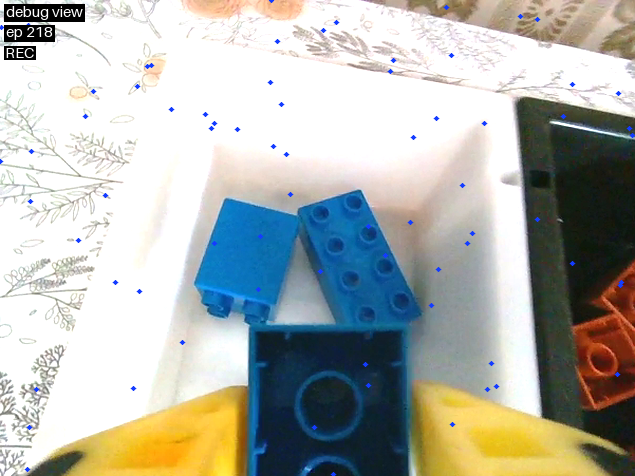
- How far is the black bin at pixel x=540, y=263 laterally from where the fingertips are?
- Best guess: 0.063 metres right.
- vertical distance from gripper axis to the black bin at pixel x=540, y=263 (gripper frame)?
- Estimate: 0.016 metres up.
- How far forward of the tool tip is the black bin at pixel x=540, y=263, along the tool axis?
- 0.039 metres more.
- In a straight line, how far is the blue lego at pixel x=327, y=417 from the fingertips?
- 0.012 metres from the fingertips.
